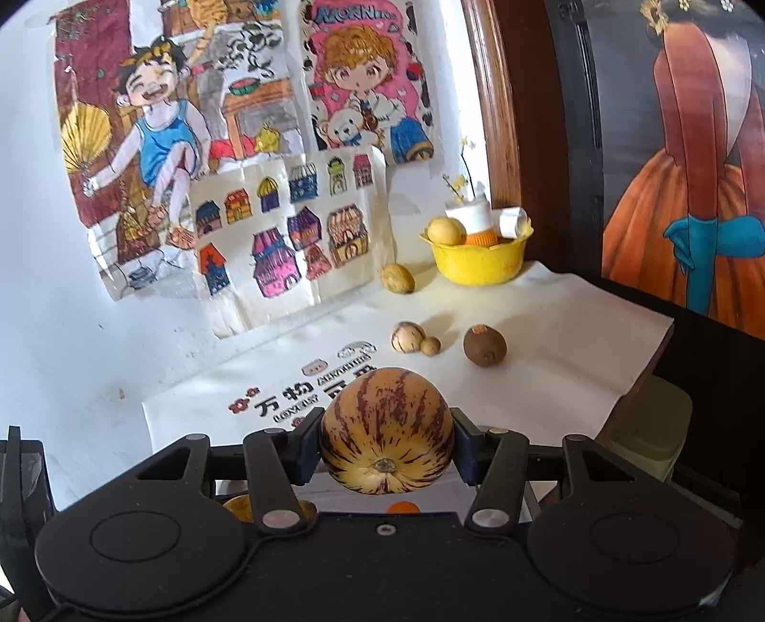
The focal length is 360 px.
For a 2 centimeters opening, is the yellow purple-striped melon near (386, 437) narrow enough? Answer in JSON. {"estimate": false}
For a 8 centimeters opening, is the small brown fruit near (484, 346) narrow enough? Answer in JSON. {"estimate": true}
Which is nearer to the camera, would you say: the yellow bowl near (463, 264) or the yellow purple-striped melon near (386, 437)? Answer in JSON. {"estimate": "yellow purple-striped melon"}
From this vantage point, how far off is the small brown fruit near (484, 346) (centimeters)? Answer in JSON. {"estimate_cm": 44.6}
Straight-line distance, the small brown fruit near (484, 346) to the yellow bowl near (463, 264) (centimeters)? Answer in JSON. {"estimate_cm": 22.0}
